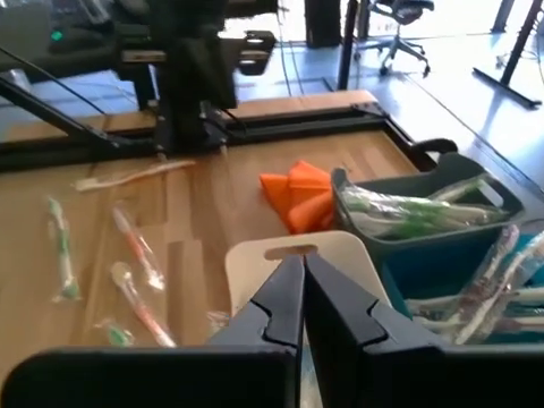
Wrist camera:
Is the camera more than 350mm away from the spot at [52, 227]? yes
Is the camera more than 700mm away from the spot at [71, 27]? yes
Is the camera more than 1000mm away from the spot at [179, 205]? no
Is the camera more than 50mm away from the spot at [307, 315]? yes
Is the camera more than 1000mm away from the spot at [483, 139]? yes
Is the camera more than 1000mm away from the spot at [33, 158]? no
how far away is the spot at [359, 45] from the camera in this shot
Tell me briefly. 3416mm from the camera.
